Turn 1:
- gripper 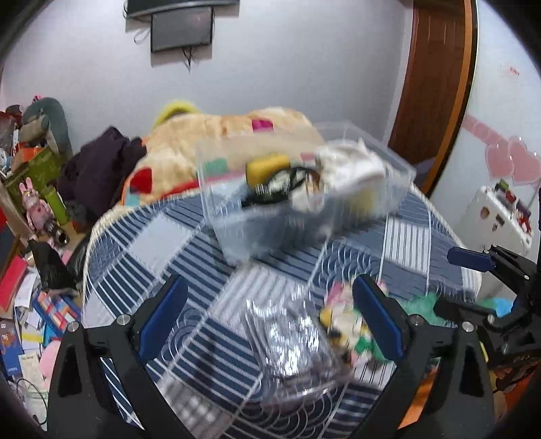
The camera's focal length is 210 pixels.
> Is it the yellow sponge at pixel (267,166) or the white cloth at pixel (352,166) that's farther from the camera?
yellow sponge
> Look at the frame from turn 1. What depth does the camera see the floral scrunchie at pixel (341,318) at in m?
0.159
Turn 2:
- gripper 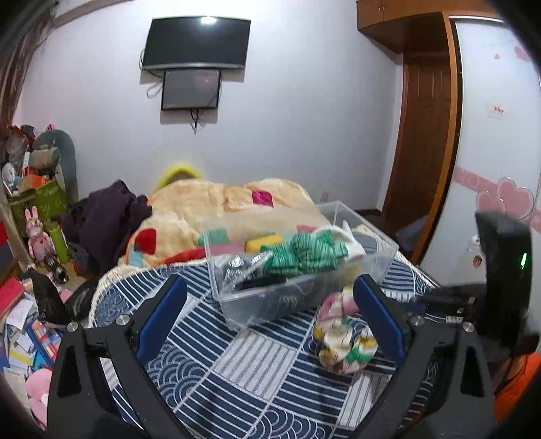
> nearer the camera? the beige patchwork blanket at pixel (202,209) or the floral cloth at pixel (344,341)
floral cloth
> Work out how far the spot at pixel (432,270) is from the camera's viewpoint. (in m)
1.097
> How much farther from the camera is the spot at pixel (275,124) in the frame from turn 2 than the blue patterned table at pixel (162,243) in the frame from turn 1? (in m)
1.256
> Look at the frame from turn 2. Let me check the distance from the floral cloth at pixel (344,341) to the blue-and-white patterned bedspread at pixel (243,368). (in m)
0.111
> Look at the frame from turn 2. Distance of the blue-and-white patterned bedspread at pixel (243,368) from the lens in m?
0.182
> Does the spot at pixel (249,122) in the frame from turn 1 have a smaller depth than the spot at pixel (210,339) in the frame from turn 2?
No.
